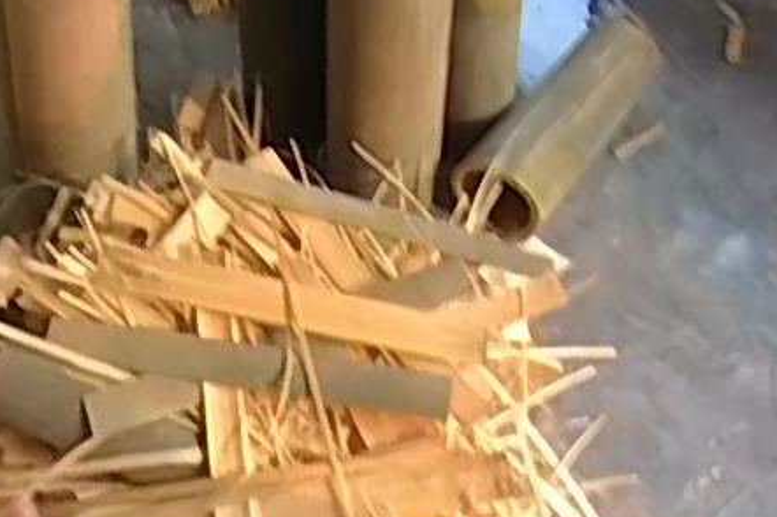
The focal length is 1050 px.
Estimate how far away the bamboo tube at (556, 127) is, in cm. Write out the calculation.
Opposite edges: (655, 40), (488, 226)
Real span ≈ 23.6 cm
Span in the image = √((655 − 488)² + (226 − 40)²) = 250 px
Depth = focal length × real span / span in the image = 1050 × 23.6 / 250 = 99.1 cm
